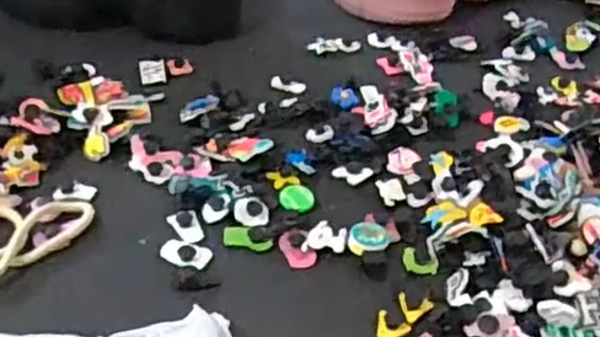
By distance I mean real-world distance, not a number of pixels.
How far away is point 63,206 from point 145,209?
0.05m

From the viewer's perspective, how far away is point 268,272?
484mm

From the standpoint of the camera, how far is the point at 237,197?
0.53m

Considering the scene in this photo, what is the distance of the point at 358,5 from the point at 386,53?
0.09 meters

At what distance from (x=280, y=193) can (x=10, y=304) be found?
7.34 inches

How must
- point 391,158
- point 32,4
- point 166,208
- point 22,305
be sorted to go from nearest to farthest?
point 22,305
point 166,208
point 391,158
point 32,4

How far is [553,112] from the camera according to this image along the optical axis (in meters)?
0.64

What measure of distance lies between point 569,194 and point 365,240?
160 mm

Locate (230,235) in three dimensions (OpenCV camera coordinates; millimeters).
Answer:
(-45, 44, 507)

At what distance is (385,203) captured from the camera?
54.0cm

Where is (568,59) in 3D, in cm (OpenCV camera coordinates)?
(26.7, -10.8, 73.8)

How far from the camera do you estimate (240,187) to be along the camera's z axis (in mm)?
538

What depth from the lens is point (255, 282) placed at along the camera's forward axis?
0.48 meters

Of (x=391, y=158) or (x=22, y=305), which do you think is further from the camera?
(x=391, y=158)

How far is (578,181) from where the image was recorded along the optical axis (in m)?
0.56

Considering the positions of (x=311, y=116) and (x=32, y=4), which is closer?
(x=311, y=116)

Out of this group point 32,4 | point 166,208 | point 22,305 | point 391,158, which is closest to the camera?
point 22,305

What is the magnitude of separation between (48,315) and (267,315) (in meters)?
0.12

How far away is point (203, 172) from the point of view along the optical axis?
0.55 meters

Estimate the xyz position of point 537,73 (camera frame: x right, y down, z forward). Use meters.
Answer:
(0.231, -0.092, 0.724)

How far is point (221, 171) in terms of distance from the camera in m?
0.55

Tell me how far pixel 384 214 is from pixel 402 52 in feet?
0.77

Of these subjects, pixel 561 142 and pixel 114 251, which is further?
pixel 561 142
